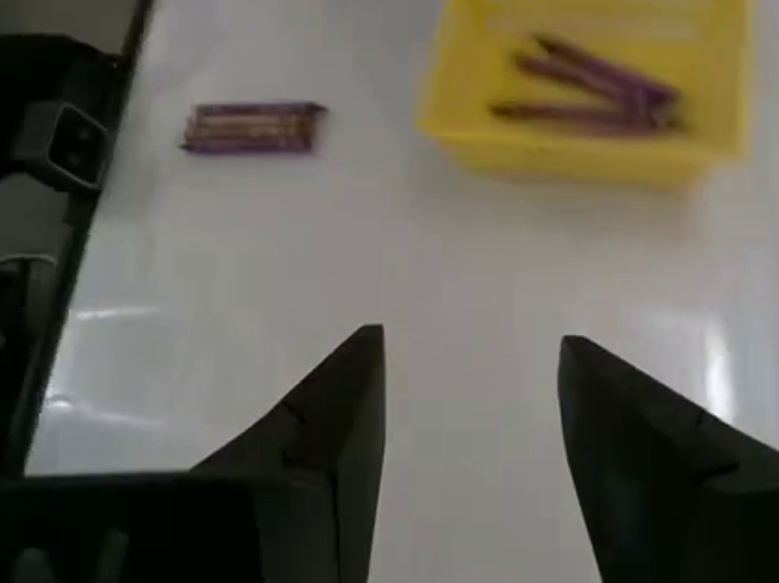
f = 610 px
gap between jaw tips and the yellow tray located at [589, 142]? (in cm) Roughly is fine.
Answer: 20 cm
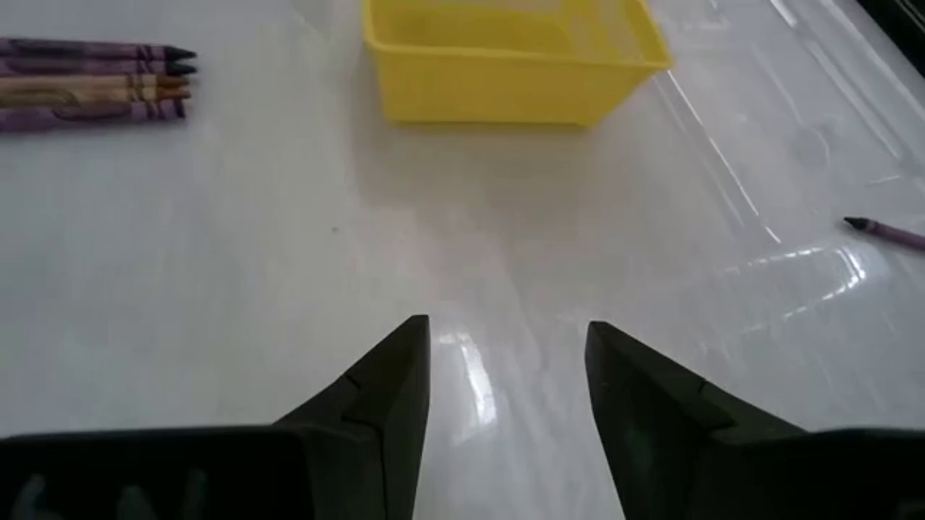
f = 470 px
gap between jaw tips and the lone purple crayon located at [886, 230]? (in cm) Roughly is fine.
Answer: 32 cm
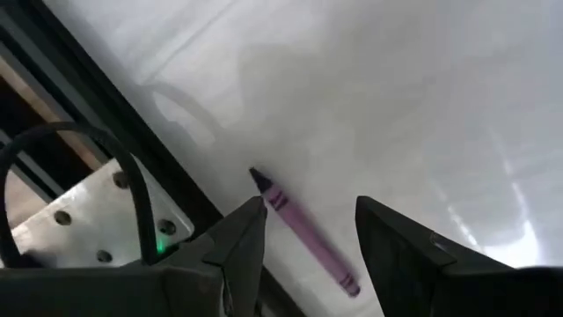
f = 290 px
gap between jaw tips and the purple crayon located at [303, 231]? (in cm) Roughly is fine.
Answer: 4 cm
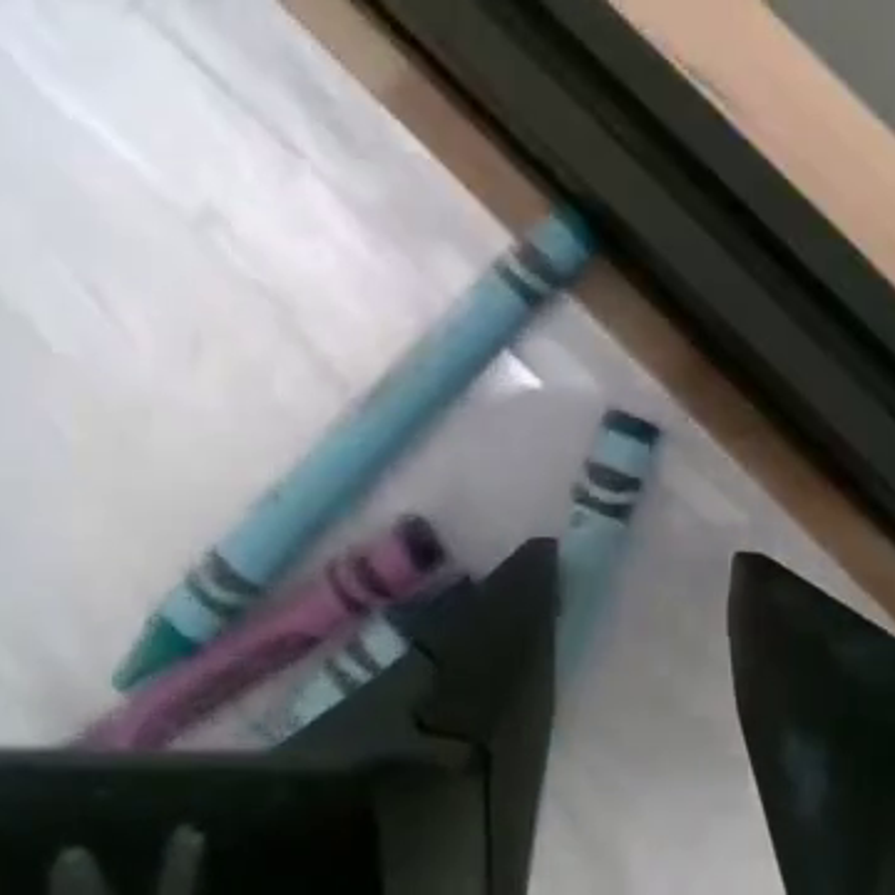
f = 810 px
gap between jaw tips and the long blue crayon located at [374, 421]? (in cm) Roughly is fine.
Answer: 4 cm
